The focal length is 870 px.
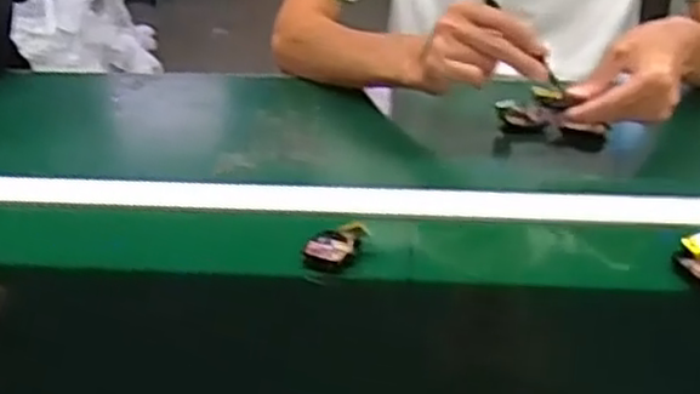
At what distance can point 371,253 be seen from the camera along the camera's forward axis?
67.0 cm

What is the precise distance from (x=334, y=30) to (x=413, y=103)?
0.547ft

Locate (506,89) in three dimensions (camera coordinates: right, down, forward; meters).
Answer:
(0.180, -0.124, 1.018)

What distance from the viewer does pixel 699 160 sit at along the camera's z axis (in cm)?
102.0

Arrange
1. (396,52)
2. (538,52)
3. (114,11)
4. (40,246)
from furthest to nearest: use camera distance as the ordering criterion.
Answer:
(114,11)
(396,52)
(538,52)
(40,246)

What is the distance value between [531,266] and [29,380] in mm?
542

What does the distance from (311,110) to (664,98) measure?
0.354m

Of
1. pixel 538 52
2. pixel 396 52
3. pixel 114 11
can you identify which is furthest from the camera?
pixel 114 11

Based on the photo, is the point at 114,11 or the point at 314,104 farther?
the point at 114,11

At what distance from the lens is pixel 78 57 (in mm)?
1648

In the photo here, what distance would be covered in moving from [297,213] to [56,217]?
0.697 ft

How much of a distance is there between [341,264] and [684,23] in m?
0.405

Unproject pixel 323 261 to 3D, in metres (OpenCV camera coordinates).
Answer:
(-0.020, 0.049, 0.659)

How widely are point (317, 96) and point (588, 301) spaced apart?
1.338ft

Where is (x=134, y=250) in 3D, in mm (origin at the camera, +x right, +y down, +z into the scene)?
(-189, 47, 760)

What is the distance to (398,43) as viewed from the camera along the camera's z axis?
88.7 centimetres

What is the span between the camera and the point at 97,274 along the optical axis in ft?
2.998

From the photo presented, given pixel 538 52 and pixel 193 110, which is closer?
pixel 538 52

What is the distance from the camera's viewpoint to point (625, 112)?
768 millimetres

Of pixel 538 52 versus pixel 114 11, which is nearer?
pixel 538 52

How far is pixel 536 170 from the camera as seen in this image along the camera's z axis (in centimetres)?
85.9

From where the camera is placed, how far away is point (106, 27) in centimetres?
177.4

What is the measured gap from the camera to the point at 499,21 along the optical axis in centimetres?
78.4
